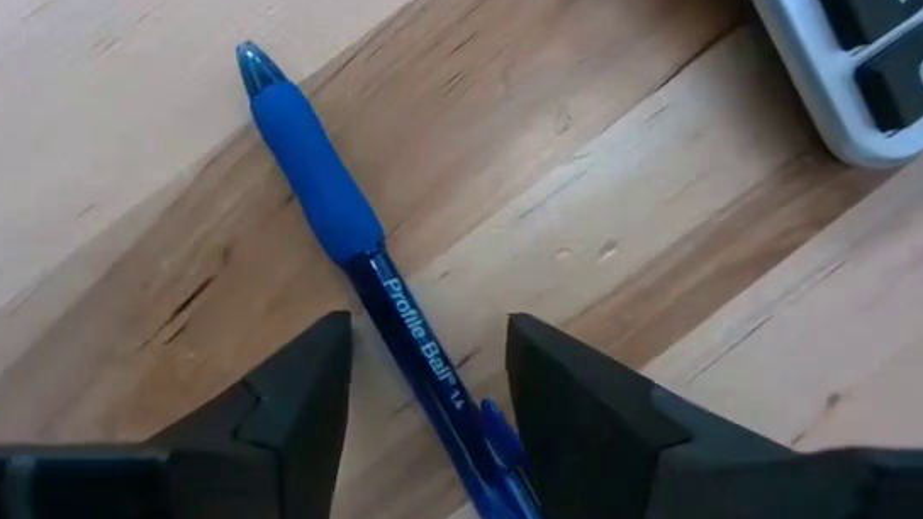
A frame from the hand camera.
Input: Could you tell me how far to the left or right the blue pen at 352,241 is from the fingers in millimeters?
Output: 16 to the left
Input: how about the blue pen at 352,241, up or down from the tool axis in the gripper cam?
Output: up
